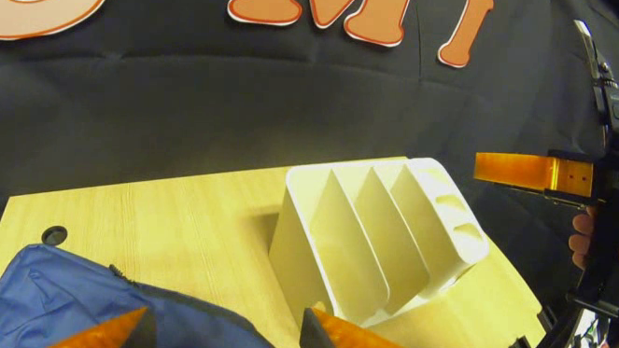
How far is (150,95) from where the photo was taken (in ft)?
1.488

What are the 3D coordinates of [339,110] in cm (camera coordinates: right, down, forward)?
(7.5, -16.5, 68.2)

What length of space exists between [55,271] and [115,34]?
416mm

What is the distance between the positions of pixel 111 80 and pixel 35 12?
20.0 cm

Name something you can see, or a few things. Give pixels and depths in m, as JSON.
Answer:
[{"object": "wooden table", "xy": [186, 227], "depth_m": 0.536}]

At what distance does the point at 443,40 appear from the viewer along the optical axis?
2.115ft

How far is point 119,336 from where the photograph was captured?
87 mm

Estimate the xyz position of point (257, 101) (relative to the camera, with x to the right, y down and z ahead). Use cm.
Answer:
(-9.6, -16.3, 56.6)

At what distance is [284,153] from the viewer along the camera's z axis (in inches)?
28.34

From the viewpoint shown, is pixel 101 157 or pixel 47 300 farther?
pixel 101 157

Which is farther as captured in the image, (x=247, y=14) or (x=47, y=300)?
(x=247, y=14)

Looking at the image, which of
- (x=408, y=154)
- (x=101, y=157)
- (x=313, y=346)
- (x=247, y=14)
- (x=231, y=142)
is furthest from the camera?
(x=408, y=154)

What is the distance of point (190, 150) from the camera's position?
0.590 meters

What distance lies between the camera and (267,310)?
0.450 metres

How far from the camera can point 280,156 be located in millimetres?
724

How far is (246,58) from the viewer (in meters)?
0.482

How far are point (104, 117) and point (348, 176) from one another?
1.486 feet

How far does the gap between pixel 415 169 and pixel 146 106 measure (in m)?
0.527
